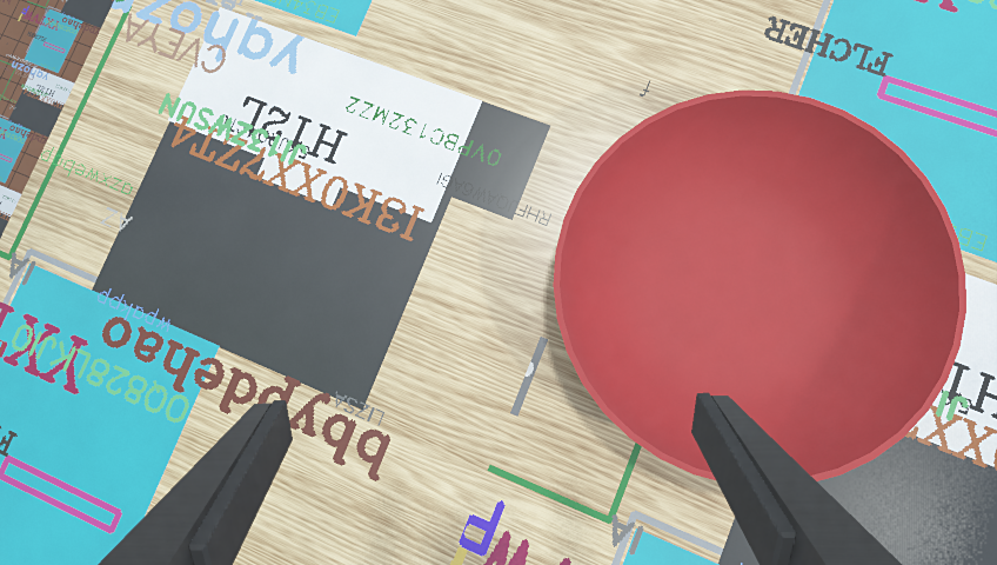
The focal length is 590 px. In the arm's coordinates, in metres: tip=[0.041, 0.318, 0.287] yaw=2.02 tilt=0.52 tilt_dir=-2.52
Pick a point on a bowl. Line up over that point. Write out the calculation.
Bowl: at (761, 279)
Where the gripper would land: (529, 374)
Offset right in the image ≈ 0.124 m
Offset up in the image ≈ 0.048 m
Image right, in the arm's axes = (cos(yaw), sin(yaw)) = (cos(2.02), sin(2.02)) = (-0.434, 0.901)
Image up, in the arm's axes = (-sin(yaw), cos(yaw)) = (-0.901, -0.434)
Move = offset right × image right + offset up × image up = 0.124 × (-0.434, 0.901) + 0.048 × (-0.901, -0.434) = (-0.097, 0.091) m
Target = tip + move = (0.041, 0.318) + (-0.097, 0.091) = (-0.056, 0.409) m
Distance to move = √((-0.097)² + 0.091²) = 0.133 m
Already lined up (within 0.02 m)? 0.133 ≥ 0.02, so no
